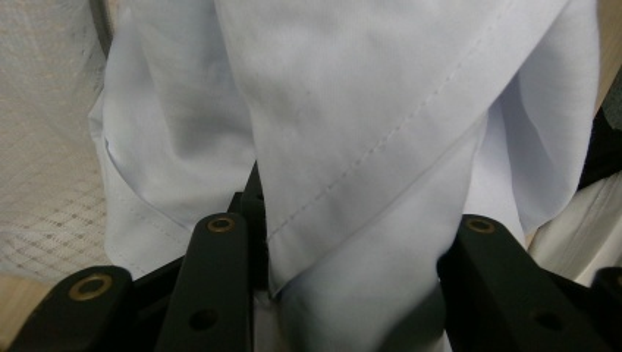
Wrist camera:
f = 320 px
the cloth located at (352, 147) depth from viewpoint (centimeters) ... 6
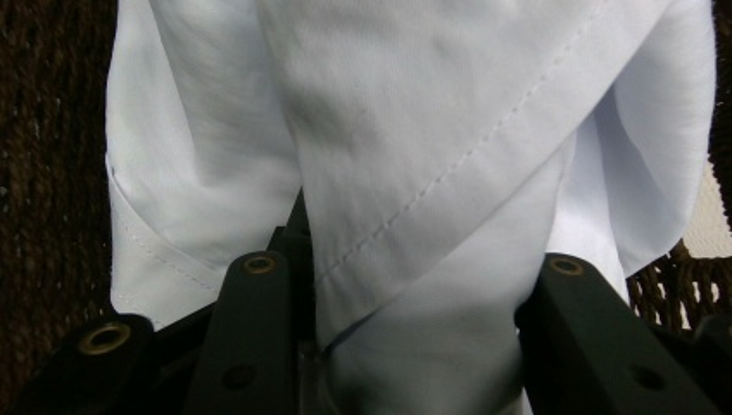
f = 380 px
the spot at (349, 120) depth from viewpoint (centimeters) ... 6
